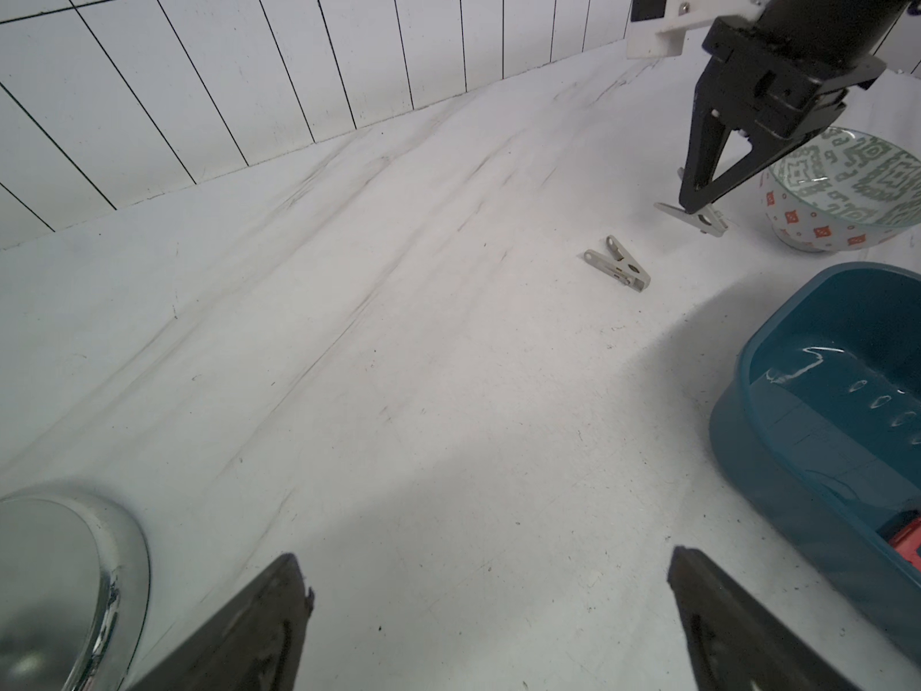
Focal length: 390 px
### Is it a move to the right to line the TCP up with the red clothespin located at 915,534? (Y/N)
Y

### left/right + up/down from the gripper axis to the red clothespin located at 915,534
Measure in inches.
9.4 in right, 3.7 in down.

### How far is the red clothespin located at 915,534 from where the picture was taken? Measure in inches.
8.3 in.

